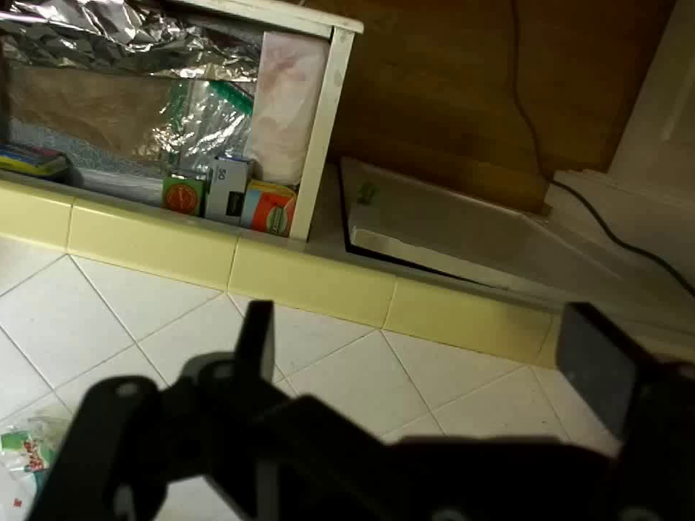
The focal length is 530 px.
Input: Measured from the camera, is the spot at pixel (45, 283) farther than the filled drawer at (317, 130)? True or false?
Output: false
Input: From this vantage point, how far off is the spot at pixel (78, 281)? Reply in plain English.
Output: The spot at pixel (78, 281) appears at a camera distance of 49.7 cm.
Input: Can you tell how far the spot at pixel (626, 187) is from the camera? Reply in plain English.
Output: The camera's distance to the spot at pixel (626, 187) comes out to 115.4 cm.
